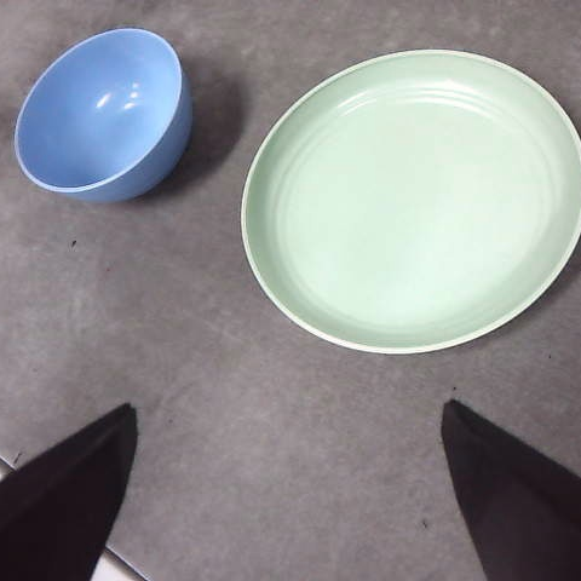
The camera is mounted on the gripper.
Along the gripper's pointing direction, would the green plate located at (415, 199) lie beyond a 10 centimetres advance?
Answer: Yep
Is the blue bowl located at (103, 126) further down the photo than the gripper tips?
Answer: Nope.
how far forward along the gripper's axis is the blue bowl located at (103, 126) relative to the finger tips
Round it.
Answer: To be level with the blue bowl located at (103, 126), the gripper must still advance 35 centimetres.
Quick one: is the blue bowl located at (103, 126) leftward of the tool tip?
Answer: Yep
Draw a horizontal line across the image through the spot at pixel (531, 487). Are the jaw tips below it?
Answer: Nope.
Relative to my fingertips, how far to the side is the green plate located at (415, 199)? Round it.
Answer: The left-right offset of the green plate located at (415, 199) with respect to the end effector is 8 centimetres to the right.
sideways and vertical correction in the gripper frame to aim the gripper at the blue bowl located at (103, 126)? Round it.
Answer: The in-plane displacement from the gripper axis to the blue bowl located at (103, 126) amounts to 15 centimetres to the left and 4 centimetres up.
